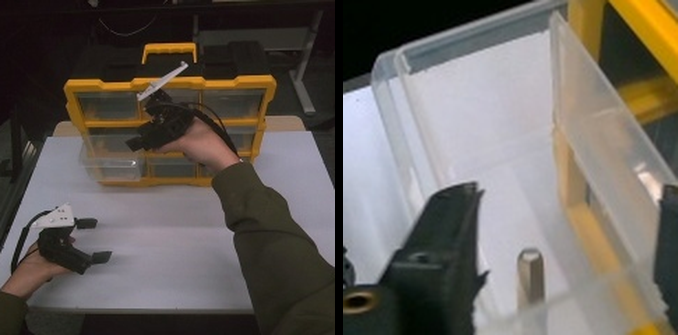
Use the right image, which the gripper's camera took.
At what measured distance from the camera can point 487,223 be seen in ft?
1.22

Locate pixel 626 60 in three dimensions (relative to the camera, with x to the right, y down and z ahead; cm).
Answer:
(5.6, -5.1, 23.0)

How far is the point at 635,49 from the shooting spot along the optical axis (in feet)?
0.74

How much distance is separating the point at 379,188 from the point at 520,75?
21.6cm

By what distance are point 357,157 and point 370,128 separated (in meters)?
0.03

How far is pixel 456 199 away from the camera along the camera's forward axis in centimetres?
10.1

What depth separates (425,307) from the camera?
2.87 inches

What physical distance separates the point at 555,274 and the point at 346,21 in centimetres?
59.7

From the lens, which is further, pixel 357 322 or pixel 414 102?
pixel 414 102

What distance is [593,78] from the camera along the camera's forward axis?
183 mm

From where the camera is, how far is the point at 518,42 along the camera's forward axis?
205mm

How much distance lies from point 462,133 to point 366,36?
0.63 m

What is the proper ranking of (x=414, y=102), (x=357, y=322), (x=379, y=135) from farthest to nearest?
1. (x=379, y=135)
2. (x=414, y=102)
3. (x=357, y=322)

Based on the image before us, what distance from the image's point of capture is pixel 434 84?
20.3cm

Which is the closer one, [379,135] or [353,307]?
[353,307]

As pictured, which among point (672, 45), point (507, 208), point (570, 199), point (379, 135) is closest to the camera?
point (672, 45)

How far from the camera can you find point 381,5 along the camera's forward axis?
2.533ft

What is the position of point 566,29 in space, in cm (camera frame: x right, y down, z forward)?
(2.2, -5.4, 18.9)

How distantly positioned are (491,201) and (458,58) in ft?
0.65

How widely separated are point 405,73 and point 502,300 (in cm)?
20.0

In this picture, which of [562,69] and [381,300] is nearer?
[381,300]

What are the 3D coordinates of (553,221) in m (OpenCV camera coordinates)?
(0.033, 0.042, 0.368)

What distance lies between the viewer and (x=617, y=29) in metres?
0.21
